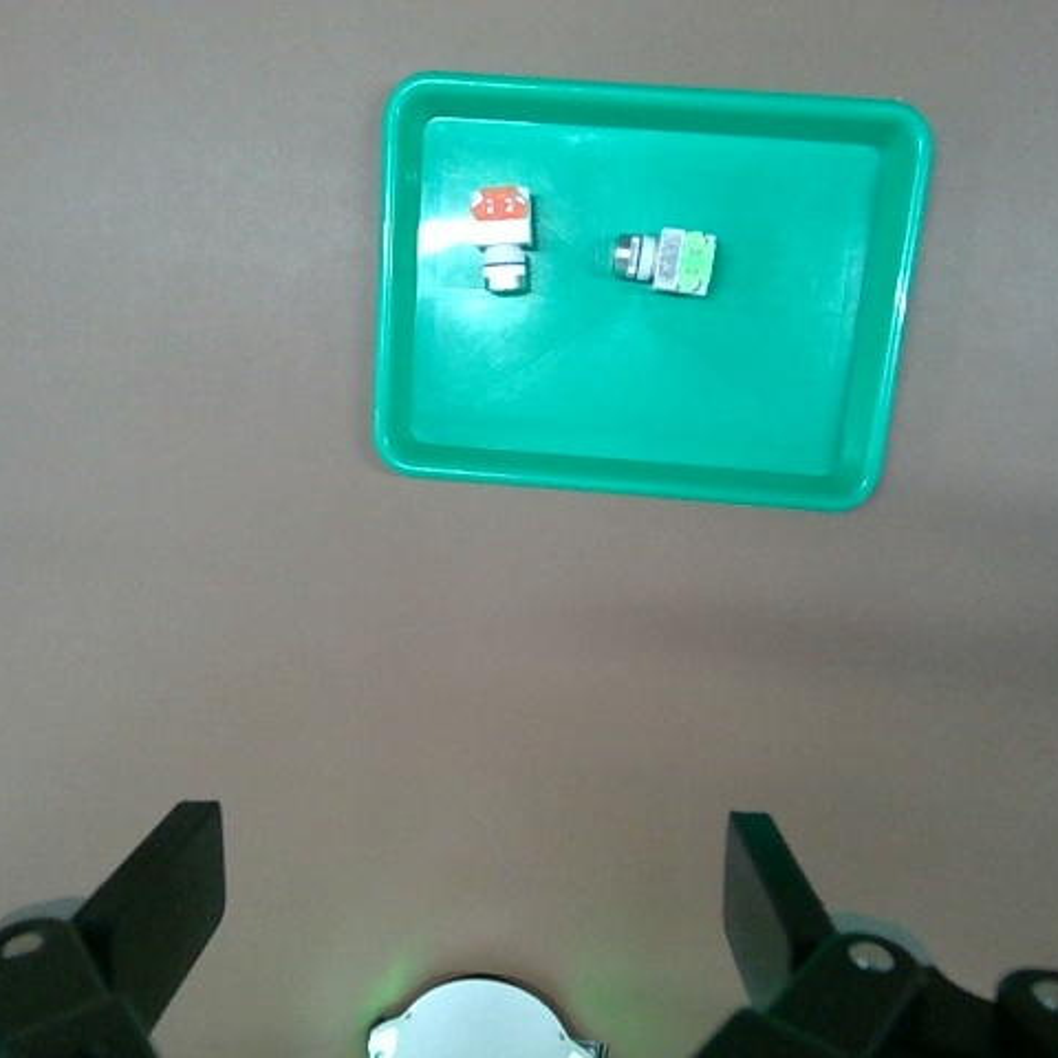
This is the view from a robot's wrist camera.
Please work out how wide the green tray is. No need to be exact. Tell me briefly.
Close to 13 inches.
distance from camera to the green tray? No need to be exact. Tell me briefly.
I'd estimate 23 inches.
